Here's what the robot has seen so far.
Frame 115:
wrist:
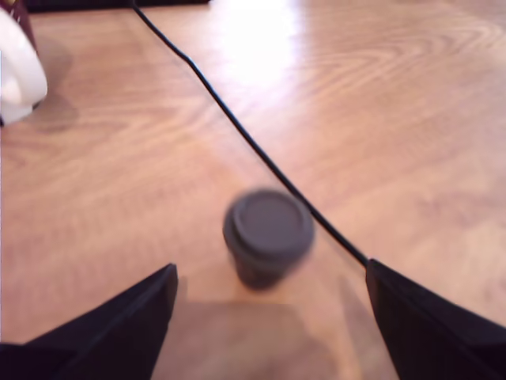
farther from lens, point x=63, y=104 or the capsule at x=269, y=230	point x=63, y=104
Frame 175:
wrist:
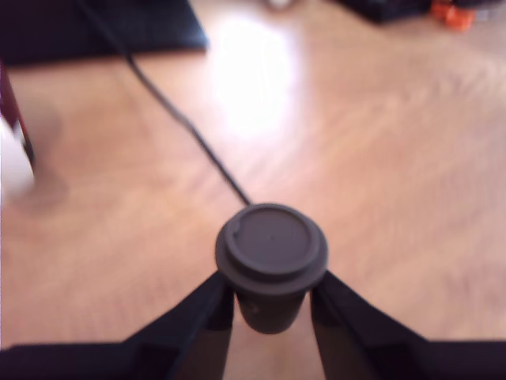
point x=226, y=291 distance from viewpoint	111 mm
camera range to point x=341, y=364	90 mm
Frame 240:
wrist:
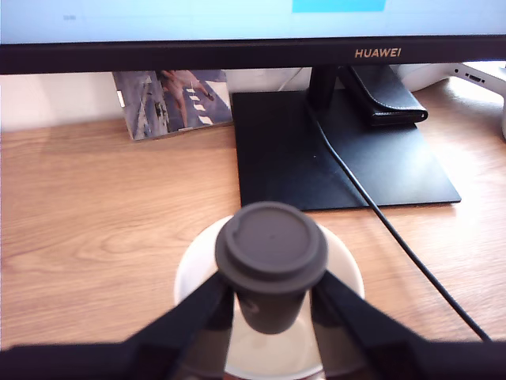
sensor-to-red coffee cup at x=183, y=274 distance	170 mm
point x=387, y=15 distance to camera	241 mm
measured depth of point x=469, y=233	290 mm
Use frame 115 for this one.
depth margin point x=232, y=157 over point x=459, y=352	144 mm
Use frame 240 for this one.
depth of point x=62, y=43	233 mm
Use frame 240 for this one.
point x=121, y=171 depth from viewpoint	337 mm
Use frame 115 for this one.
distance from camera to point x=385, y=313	114 mm
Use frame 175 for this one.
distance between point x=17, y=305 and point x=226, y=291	140 mm
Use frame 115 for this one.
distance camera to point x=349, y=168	225 mm
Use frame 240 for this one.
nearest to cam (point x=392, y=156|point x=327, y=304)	point x=327, y=304
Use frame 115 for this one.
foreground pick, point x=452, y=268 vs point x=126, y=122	point x=452, y=268
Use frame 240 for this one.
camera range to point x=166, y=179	330 mm
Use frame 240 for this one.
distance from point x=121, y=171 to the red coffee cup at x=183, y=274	199 mm
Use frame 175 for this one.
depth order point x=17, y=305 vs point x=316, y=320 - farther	point x=17, y=305
